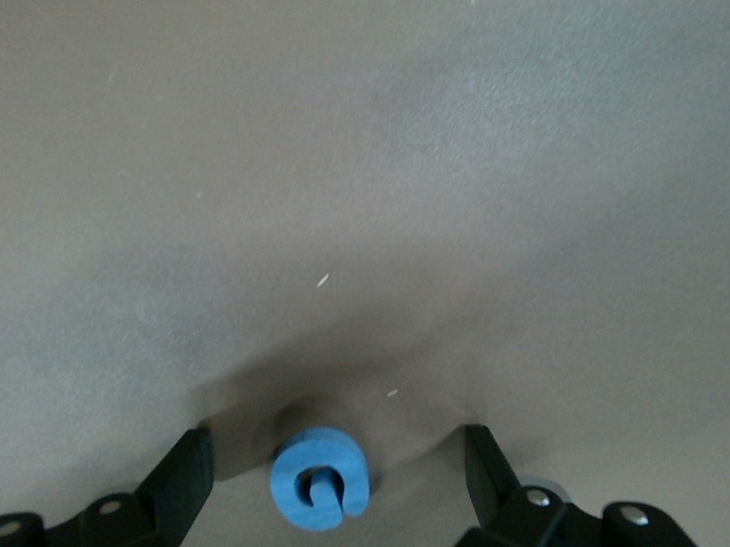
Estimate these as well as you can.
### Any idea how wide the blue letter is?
It measures about 0.032 meters.

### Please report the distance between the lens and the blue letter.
It's roughly 0.139 meters from the lens.

